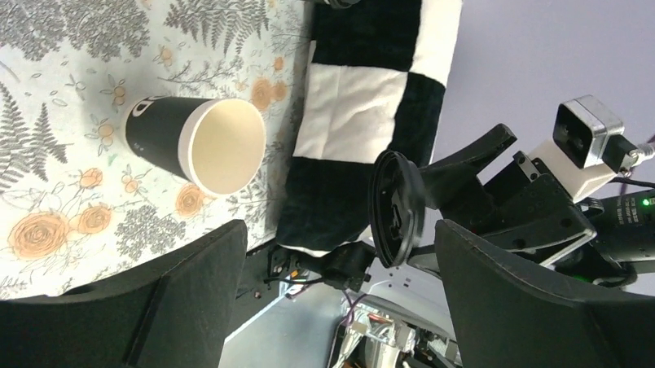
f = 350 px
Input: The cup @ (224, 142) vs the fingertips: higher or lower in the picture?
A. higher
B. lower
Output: A. higher
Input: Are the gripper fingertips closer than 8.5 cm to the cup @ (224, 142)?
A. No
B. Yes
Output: A. No
